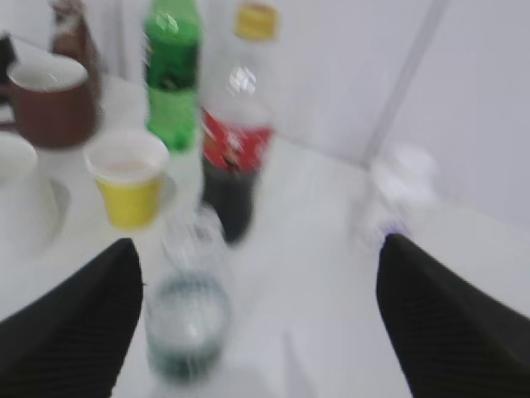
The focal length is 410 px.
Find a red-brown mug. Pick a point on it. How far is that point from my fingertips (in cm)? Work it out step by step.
Where the fingertips would meet: pixel (262, 269), depth: about 12.1 cm
Red-brown mug: pixel (52, 101), depth: about 48.3 cm
Ahead = object depth - fingertip depth = 48.3 - 12.1 = 36.2 cm
Right of the fingertips: about -25.1 cm
Down from the fingertips: about -12.2 cm
Total distance = sqrt(ahead^2 + right^2 + down^2) = sqrt(36.2^2 + (-25.1)^2 + (-12.2)^2) = 45.7 cm
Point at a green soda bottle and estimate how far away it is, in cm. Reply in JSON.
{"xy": [171, 26], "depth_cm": 46.3}
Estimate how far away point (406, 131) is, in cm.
56.1
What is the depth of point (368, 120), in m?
0.580
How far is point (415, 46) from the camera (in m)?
0.487
